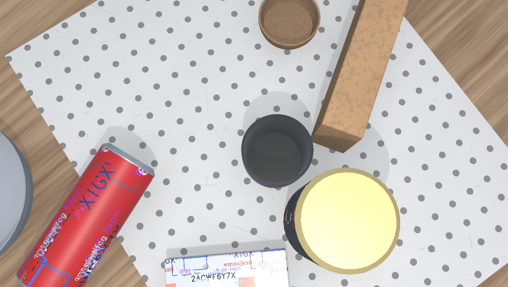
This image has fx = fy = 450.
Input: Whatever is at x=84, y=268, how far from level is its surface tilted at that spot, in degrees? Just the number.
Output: 61
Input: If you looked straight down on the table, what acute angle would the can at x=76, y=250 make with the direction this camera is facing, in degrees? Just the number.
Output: 27
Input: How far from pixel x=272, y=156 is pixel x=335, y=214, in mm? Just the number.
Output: 126
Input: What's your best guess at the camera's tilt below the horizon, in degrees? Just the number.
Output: 80
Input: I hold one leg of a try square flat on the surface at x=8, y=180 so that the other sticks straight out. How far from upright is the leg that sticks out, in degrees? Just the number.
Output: 0
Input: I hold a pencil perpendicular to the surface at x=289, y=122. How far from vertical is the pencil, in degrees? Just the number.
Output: 89
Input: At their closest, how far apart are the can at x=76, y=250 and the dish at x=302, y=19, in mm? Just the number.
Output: 163
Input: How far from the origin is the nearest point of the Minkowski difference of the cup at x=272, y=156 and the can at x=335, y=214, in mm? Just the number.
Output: 7
